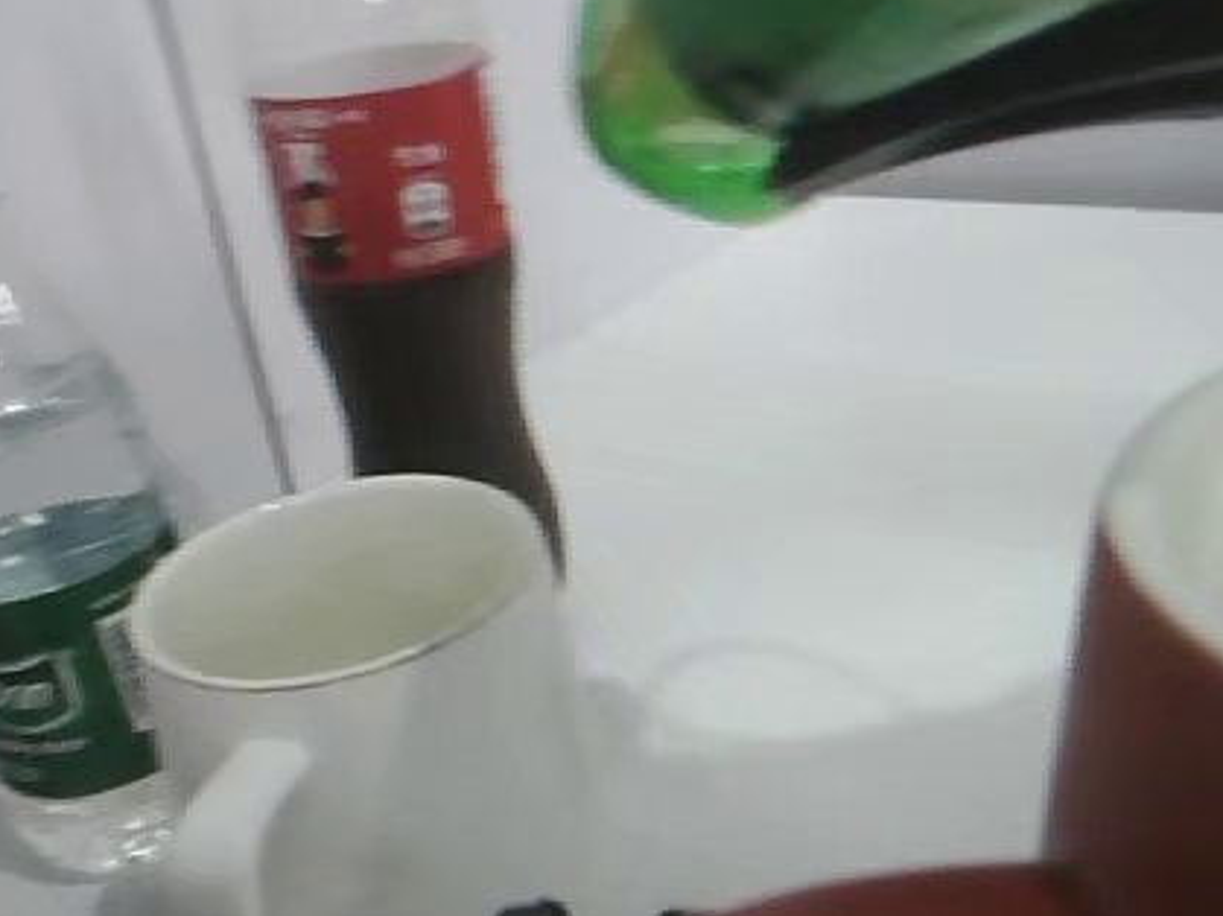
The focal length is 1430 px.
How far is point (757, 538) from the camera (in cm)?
45.0
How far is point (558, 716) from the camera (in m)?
0.282
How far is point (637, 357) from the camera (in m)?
0.604
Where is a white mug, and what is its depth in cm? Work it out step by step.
Position in the image: (351, 897)
Edge pixels: (182, 790), (581, 736)
Size in pixels = √((581 − 182)² + (790 − 736)²) = 403 px
True size ≈ 7.8 cm
Depth = focal length × true size ÷ size in pixels = 1430 × 7.8 ÷ 403 = 27.7 cm
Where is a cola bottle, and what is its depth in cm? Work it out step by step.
Position in the image: (363, 71)
Edge pixels: (298, 287), (511, 253)
Size in pixels = √((511 − 298)² + (287 − 253)²) = 216 px
True size ≈ 5.5 cm
Depth = focal length × true size ÷ size in pixels = 1430 × 5.5 ÷ 216 = 36.4 cm
